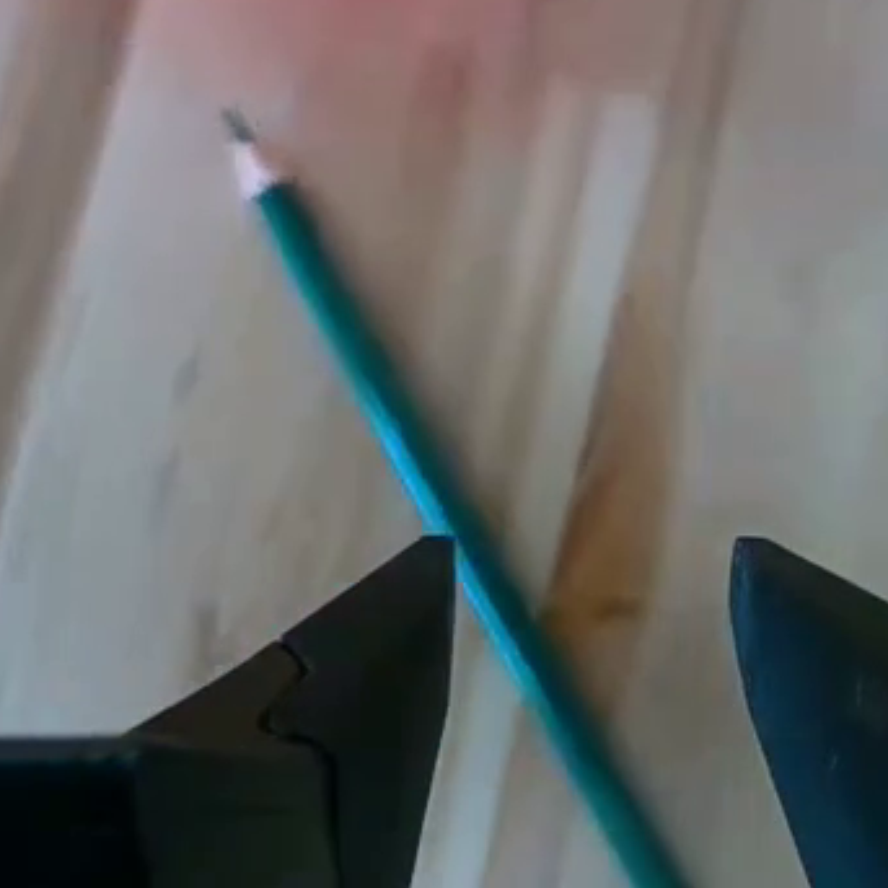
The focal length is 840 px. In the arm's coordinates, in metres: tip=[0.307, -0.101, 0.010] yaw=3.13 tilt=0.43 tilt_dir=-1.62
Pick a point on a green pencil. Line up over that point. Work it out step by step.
Green pencil: at (425, 482)
Where the gripper would land: (594, 567)
Error right in the picture ≈ -0.026 m
Error up in the picture ≈ 0.013 m
Picture right, in the arm's axes = (cos(yaw), sin(yaw)) = (cos(3.13), sin(3.13)) = (-1.000, 0.012)
Picture up, in the arm's axes = (-sin(yaw), cos(yaw)) = (-0.012, -1.000)
Move = error right × picture right + error up × picture up = -0.026 × (-1.000, 0.012) + 0.013 × (-0.012, -1.000) = (0.026, -0.013) m
New position = tip + move = (0.307, -0.101) + (0.026, -0.013) = (0.333, -0.114) m
Distance to move = √(0.026² + (-0.013)²) = 0.029 m
Lined up before moving (within 0.02 m)? 0.029 ≥ 0.02, so no
